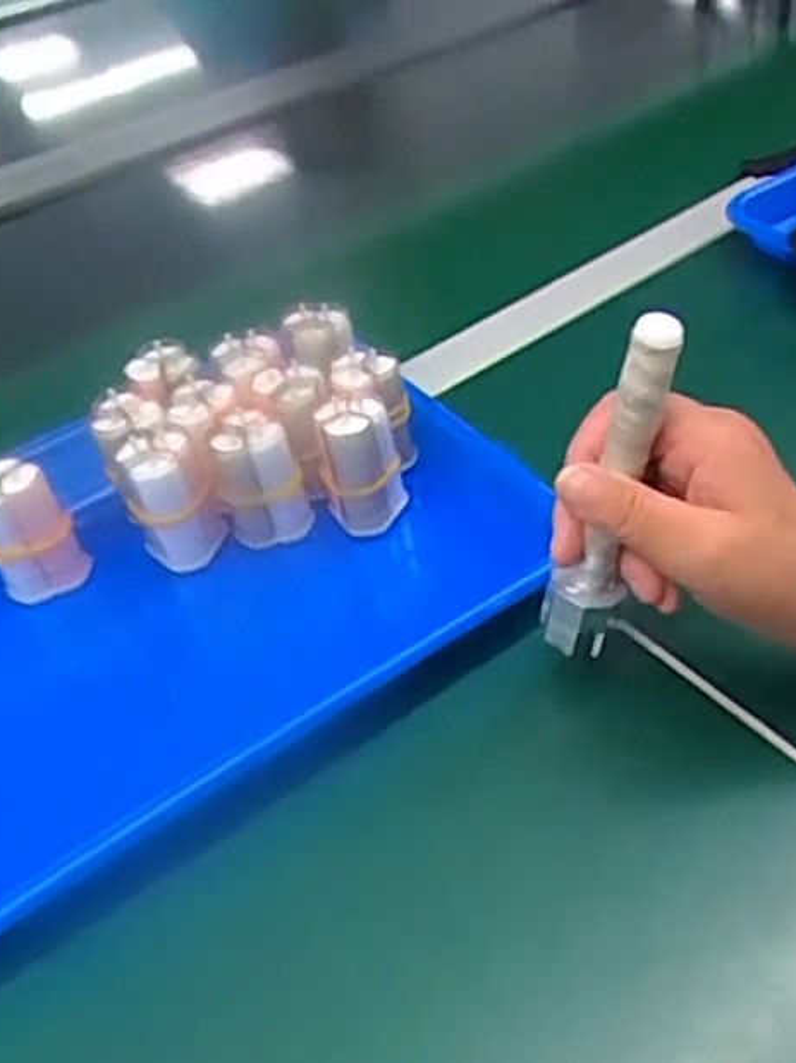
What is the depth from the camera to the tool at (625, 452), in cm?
39.1
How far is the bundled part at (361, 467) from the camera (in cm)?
50.0
